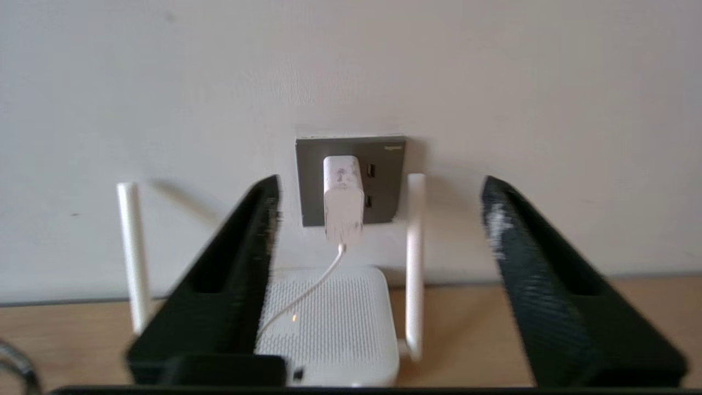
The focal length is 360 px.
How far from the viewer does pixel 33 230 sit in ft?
1.07

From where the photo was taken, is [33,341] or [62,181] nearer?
[62,181]

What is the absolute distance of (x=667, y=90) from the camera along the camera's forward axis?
1.034 feet

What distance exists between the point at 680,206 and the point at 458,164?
0.27 meters

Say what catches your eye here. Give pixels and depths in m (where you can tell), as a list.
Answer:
- adapter (343, 198)
- router (334, 329): 0.352 m
- wall socket (384, 181): 0.303 m

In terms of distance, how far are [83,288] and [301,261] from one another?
238 millimetres

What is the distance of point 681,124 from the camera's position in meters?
0.34

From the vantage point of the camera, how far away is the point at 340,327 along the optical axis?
0.35 metres

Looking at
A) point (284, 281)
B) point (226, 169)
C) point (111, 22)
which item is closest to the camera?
point (111, 22)

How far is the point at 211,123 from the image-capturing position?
0.948 feet

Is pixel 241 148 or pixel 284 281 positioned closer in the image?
pixel 241 148

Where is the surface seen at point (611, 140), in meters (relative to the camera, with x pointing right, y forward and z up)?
(0.252, 0.342, 0.062)

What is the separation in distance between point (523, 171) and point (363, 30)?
20.7 centimetres

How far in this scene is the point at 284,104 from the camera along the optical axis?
29.0 centimetres

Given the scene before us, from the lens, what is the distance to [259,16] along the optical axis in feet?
0.83

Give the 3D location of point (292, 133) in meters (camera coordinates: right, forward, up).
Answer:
(-0.051, 0.303, 0.060)

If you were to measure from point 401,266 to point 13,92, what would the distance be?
0.37 m

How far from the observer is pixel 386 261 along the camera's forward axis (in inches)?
15.53
